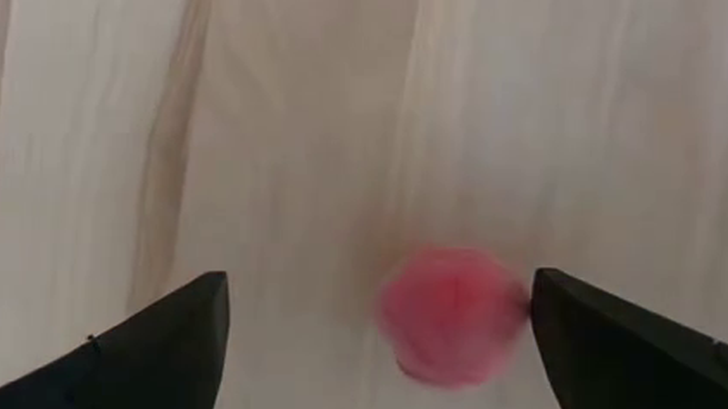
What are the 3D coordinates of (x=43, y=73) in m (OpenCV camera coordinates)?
(-0.075, -0.031, 0.125)

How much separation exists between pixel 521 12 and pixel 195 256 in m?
0.092

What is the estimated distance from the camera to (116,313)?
0.130 metres

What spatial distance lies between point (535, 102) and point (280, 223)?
0.064m

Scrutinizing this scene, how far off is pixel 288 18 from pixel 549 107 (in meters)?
0.062

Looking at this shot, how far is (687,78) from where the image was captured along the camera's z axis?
12.7 centimetres

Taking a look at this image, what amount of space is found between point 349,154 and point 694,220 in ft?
0.258

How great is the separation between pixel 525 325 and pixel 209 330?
0.073 metres

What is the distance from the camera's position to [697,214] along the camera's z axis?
130 mm

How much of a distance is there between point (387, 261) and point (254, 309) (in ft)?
0.109

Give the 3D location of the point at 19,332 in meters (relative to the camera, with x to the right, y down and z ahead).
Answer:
(-0.084, 0.031, 0.131)

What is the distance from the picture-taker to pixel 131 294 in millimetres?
130

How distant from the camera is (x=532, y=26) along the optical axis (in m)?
0.125

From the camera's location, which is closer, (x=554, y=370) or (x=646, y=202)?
(x=554, y=370)

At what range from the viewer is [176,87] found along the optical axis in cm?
12.6

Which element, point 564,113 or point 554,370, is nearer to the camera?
point 554,370

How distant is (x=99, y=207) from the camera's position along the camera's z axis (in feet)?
0.420

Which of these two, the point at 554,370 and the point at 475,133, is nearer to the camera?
the point at 554,370

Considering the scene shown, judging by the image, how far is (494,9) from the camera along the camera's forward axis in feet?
0.410

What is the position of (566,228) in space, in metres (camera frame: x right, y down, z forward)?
(0.045, 0.005, 0.130)

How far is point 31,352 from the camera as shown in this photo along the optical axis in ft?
0.430
